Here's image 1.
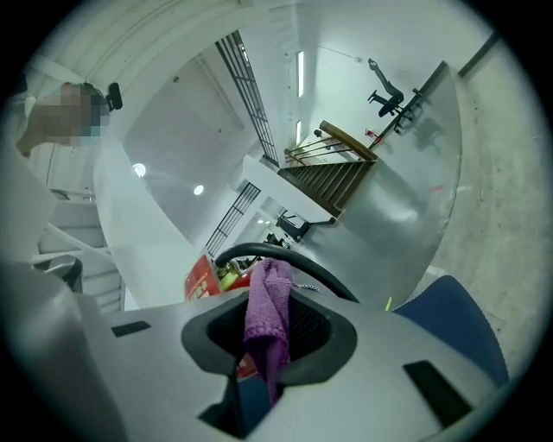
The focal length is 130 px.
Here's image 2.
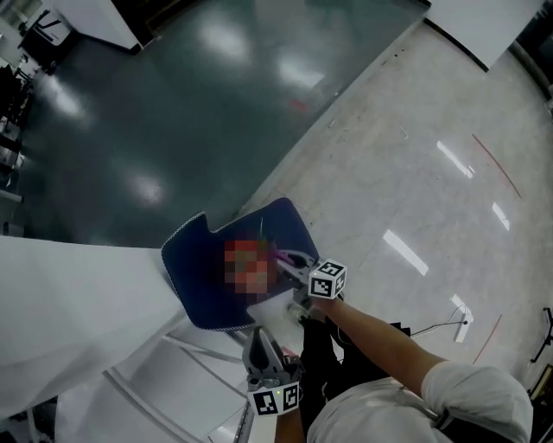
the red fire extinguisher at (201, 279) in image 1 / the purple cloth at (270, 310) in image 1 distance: 0.12 m
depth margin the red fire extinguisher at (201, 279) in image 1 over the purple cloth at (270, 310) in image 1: 0.07 m
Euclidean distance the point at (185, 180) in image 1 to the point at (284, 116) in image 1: 4.37 m
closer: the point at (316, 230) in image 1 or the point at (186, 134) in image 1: The point at (316, 230) in image 1
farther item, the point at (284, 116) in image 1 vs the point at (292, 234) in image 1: The point at (292, 234) in image 1
